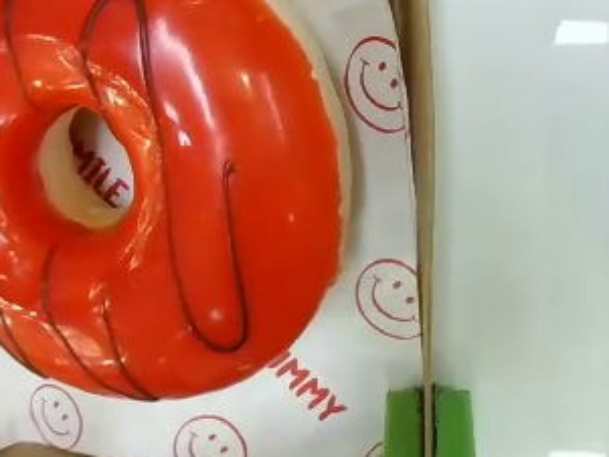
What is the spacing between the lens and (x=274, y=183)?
0.374 feet

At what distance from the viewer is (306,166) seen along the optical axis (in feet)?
0.379

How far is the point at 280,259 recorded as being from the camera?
11.9 cm

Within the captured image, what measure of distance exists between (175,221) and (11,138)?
3.6 centimetres

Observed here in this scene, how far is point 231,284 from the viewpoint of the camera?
119 millimetres

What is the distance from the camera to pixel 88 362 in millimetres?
130

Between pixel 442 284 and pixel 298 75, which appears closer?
pixel 298 75

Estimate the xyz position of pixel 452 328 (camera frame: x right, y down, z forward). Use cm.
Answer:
(3.0, 2.0, 14.5)

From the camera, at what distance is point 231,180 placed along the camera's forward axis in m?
0.113

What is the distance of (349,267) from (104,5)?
0.229 feet

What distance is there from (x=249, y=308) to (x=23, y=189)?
0.048m

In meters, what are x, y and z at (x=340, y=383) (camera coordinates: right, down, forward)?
(0.008, 0.034, 0.157)

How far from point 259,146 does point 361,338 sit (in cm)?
5.6

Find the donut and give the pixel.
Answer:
[124,180]

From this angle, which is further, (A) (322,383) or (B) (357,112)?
(A) (322,383)

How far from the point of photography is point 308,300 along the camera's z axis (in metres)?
0.125

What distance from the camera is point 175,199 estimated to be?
115mm

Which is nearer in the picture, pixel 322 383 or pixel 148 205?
pixel 148 205
